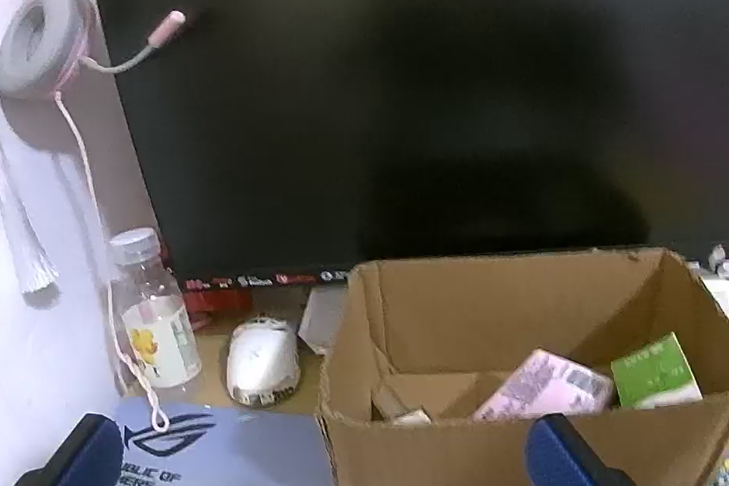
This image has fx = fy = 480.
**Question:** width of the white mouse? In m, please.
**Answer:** 0.061

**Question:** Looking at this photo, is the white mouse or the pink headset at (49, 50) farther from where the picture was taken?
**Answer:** white mouse

